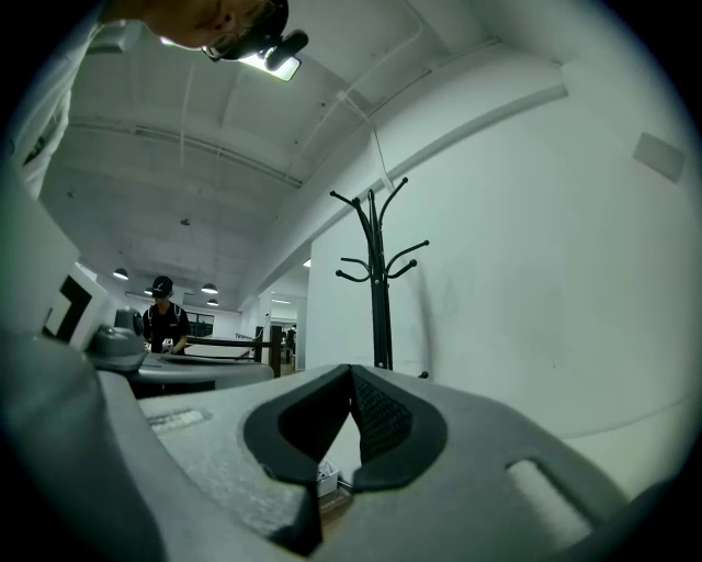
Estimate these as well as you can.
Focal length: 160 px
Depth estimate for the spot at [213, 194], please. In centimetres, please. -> Around 257.0 cm.
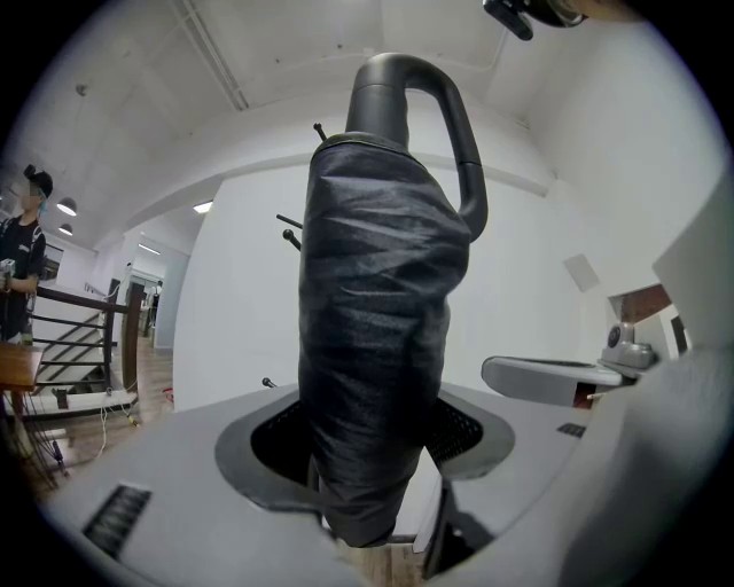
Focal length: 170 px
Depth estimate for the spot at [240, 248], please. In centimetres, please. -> Around 82.1 cm.
